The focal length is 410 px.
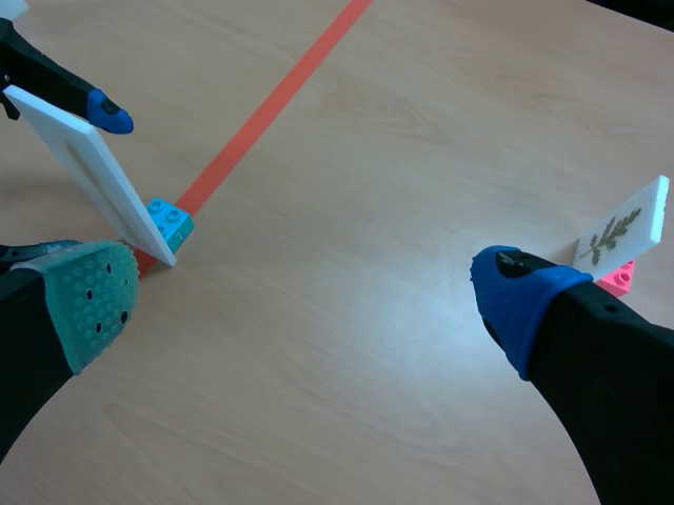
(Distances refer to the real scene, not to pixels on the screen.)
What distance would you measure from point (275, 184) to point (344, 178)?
0.06m

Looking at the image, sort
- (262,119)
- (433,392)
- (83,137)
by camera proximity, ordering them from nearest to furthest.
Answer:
(83,137), (433,392), (262,119)

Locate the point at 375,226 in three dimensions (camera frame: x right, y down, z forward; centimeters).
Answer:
(2.7, -2.0, 34.6)

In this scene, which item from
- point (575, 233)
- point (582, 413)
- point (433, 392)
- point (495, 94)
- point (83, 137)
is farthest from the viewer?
point (495, 94)

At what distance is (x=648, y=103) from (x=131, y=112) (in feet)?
1.71

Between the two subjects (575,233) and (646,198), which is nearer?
(646,198)

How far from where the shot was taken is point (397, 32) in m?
0.45

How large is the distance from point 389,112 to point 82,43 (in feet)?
1.06

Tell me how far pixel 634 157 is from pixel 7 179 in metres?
0.57

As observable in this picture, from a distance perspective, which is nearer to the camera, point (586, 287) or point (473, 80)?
point (586, 287)

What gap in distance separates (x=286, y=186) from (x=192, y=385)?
17.6 cm

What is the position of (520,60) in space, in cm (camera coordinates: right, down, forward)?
(19.2, -20.7, 44.3)

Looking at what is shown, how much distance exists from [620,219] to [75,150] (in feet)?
1.14

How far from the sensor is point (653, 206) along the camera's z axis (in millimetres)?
255

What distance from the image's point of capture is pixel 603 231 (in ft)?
1.01

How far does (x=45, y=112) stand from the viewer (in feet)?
0.63

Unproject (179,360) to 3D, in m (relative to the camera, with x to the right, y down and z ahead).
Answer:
(-0.117, 0.078, 0.292)

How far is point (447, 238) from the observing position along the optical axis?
0.35 m

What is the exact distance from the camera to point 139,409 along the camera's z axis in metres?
0.28

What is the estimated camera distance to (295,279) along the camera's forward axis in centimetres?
32.3

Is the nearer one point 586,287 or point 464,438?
point 586,287

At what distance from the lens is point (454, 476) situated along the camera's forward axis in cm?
27.0

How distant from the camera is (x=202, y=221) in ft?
1.11
